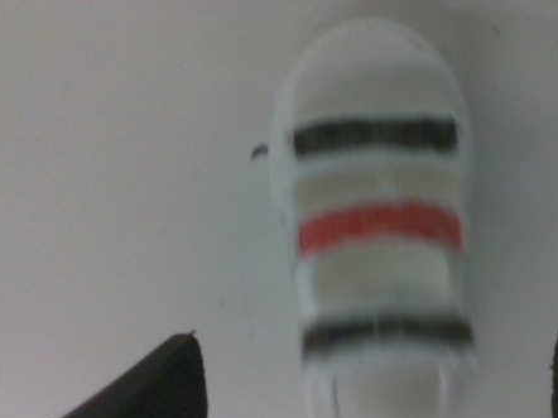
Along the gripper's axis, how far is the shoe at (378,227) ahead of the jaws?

approximately 33 mm

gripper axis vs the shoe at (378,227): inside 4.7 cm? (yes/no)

yes

